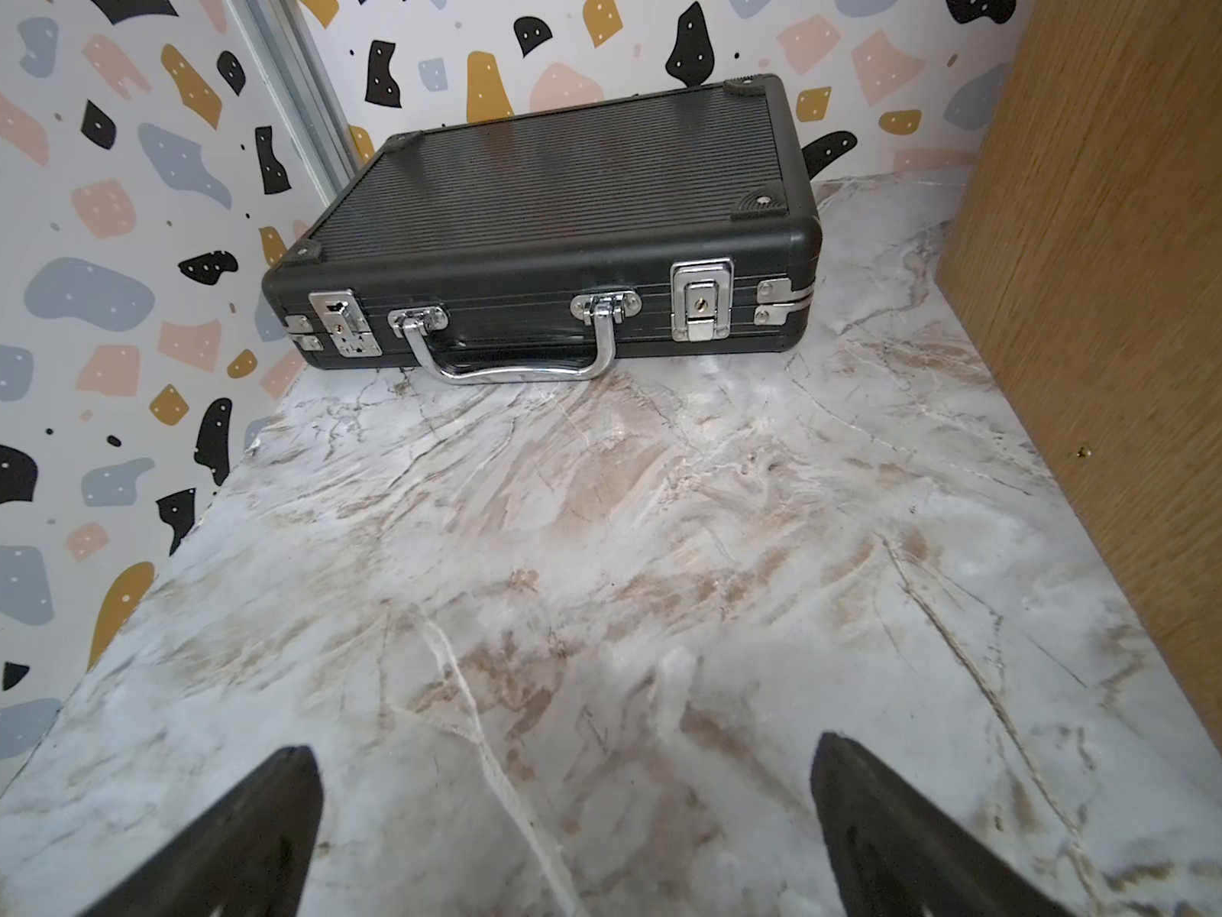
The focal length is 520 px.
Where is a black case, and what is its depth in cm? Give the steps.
Location: (486, 221)
Edges: (265, 295), (814, 205)
Apparent size = √((814 - 265)² + (295 - 205)²) = 556 px
Actual size ≈ 29.6 cm
Distance = focal length · actual size / apparent size = 520 · 29.6 / 556 = 27.7 cm
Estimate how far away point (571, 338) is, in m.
0.276
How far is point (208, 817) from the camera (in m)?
0.076
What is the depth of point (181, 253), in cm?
33.7
